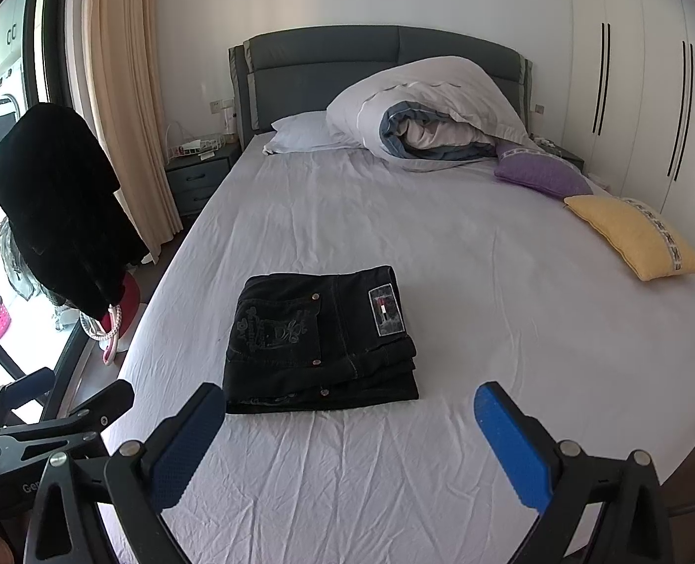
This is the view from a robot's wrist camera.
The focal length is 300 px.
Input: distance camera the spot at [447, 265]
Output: 68.9 cm
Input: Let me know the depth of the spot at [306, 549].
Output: 25.8 cm
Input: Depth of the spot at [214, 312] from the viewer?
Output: 59.3 cm
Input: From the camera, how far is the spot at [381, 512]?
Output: 29.8 cm
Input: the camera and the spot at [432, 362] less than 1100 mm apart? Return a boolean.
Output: true
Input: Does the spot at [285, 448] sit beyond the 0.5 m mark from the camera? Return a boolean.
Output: false
